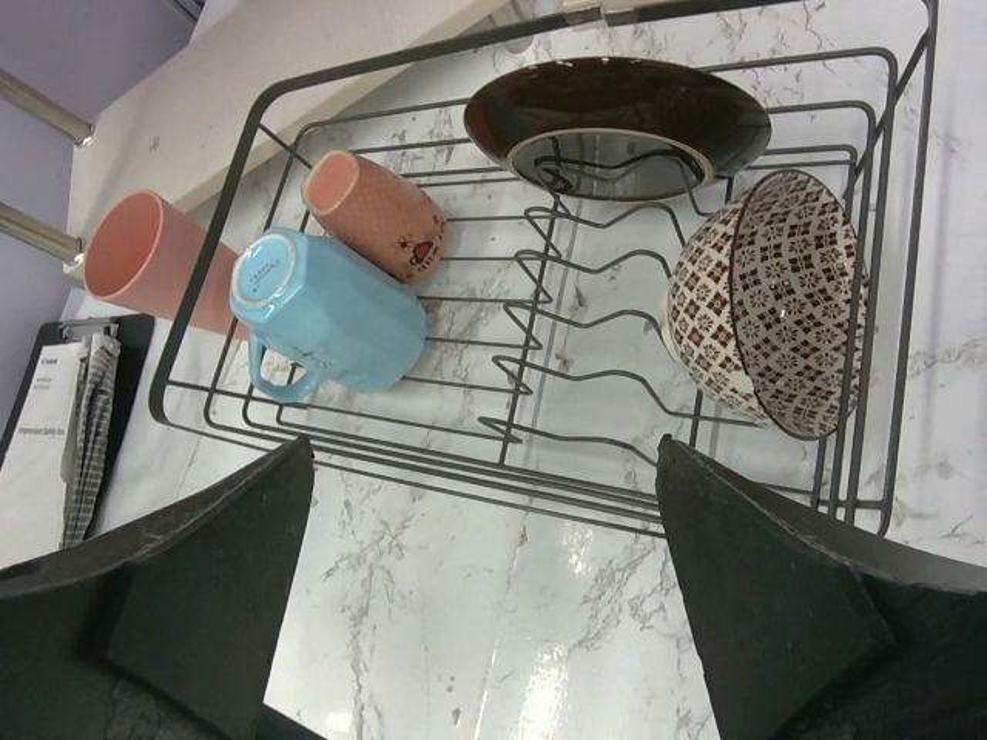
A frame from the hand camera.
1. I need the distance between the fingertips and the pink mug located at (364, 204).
26.2 centimetres
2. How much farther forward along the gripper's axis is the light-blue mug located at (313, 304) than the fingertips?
16.4 centimetres
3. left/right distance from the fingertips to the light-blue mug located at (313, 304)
9.5 centimetres left
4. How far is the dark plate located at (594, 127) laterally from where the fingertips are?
5.1 centimetres right
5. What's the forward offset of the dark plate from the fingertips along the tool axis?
18.7 centimetres
